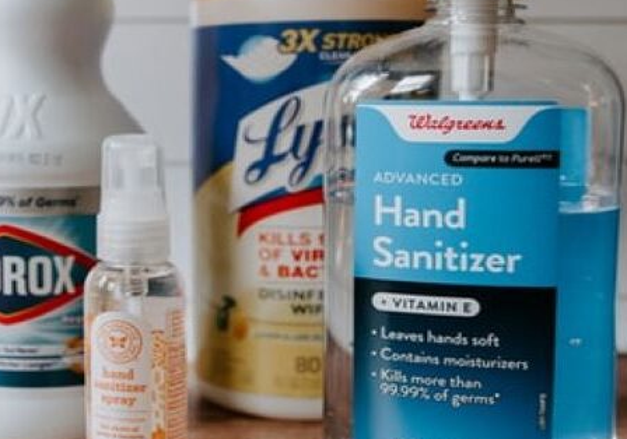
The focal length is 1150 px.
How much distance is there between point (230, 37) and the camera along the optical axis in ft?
2.10

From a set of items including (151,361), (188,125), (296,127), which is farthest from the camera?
(188,125)

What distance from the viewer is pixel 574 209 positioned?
1.73ft

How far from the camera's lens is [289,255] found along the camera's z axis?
2.13ft

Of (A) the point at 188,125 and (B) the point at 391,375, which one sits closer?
(B) the point at 391,375

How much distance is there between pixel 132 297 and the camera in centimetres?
52

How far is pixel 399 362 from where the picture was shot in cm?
54

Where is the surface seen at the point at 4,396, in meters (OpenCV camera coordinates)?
(-0.16, 0.09, 0.59)

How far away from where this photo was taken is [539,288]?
52 cm

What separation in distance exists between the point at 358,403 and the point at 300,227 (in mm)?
130

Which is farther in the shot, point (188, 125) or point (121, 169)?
point (188, 125)

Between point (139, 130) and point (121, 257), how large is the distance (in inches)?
4.7

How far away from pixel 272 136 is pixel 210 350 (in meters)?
0.14

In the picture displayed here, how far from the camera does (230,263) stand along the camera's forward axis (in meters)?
0.66

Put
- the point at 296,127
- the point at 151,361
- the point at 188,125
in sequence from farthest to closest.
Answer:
the point at 188,125
the point at 296,127
the point at 151,361

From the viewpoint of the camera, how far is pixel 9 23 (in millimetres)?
578

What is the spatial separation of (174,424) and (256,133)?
19 cm

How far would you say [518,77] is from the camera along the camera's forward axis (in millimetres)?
544

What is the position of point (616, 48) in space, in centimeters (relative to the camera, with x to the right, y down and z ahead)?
(21, -12, 82)

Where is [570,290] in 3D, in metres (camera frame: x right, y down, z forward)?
(0.12, 0.03, 0.53)

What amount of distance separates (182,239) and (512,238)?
36 centimetres

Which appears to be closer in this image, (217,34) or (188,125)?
(217,34)

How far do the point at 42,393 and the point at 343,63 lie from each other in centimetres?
23
